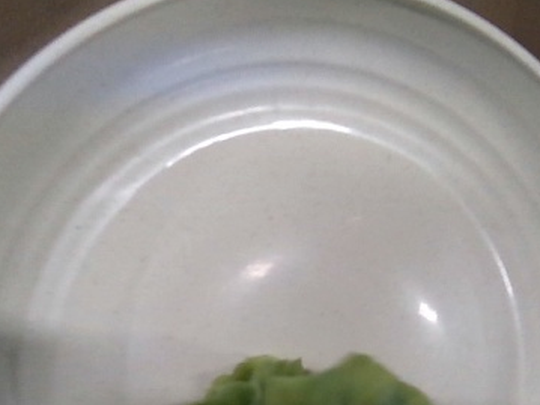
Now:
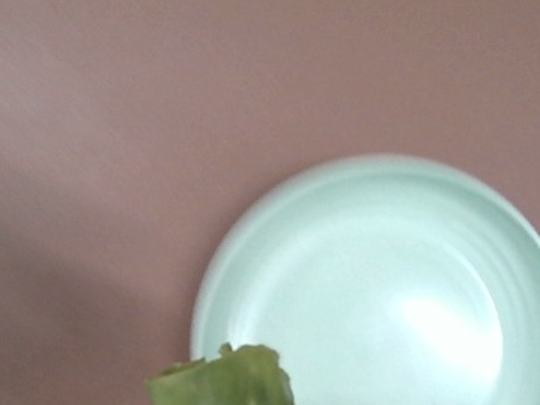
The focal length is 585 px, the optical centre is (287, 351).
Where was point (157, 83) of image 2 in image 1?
out of view
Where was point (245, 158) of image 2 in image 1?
out of view
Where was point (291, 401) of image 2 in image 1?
moved
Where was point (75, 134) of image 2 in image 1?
out of view
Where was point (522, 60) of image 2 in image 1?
out of view
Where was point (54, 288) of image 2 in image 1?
out of view
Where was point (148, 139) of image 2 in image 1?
out of view
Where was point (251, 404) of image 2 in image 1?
moved
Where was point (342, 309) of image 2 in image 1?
out of view
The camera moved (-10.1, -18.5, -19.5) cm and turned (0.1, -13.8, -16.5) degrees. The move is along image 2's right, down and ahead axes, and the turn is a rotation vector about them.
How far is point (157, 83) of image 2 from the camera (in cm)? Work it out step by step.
In image 1: out of view, so can't triangulate
Depth by eye ≈ 30.9 cm
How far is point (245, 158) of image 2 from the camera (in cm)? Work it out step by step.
In image 1: out of view, so can't triangulate
Depth by eye ≈ 31.4 cm
